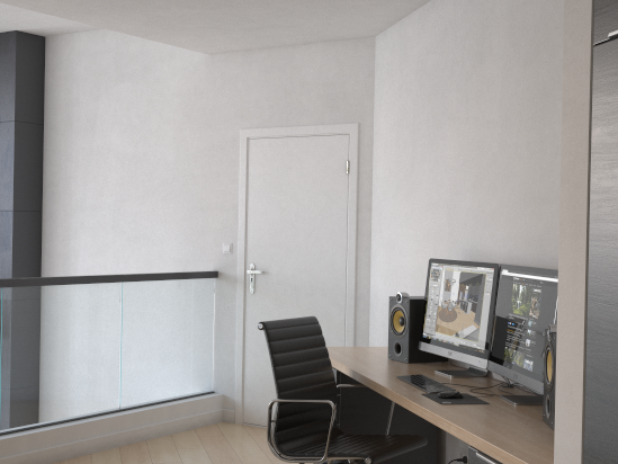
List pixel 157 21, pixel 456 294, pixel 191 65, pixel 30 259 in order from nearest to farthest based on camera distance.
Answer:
pixel 456 294
pixel 157 21
pixel 191 65
pixel 30 259

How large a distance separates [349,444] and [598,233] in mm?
2227

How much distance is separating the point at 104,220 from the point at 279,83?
6.36 feet

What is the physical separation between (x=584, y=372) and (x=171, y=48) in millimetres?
5542

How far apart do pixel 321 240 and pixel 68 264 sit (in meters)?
2.46

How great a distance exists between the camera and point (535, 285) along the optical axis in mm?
3941

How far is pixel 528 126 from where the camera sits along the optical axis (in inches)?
172

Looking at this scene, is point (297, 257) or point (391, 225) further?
point (297, 257)

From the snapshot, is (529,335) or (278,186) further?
(278,186)

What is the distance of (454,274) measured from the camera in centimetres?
478

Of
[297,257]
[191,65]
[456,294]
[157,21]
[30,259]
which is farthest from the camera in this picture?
[30,259]

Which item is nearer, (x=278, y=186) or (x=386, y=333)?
(x=386, y=333)

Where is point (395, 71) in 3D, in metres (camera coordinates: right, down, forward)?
(0.53, -0.99, 6.20)

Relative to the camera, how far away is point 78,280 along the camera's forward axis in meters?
6.11

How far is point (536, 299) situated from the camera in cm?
391

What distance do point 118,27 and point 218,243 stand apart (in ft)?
5.80

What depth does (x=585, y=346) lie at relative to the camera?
262cm

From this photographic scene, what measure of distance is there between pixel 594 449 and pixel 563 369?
0.25 meters

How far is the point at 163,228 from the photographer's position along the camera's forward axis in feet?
24.9

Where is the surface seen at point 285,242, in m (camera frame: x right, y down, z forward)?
(-0.17, 0.08, 7.00)

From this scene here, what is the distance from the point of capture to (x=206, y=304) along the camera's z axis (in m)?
7.24

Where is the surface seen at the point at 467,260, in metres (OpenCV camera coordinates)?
(0.78, 0.14, 5.00)

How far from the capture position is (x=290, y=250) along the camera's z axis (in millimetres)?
6975
